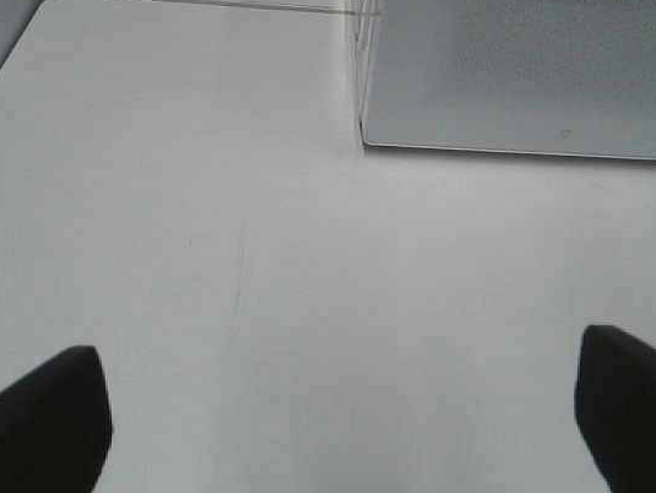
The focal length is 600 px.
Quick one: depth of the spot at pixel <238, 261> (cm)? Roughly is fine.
About 45 cm.

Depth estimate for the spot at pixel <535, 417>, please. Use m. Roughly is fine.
It's 0.38 m away.

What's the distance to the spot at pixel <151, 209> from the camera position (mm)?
That's 483 mm.

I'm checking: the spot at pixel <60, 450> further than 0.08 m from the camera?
yes

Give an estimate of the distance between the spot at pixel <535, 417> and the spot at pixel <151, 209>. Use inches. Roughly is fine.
It comes to 13 in.

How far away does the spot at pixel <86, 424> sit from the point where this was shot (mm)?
Roughly 113 mm from the viewpoint.

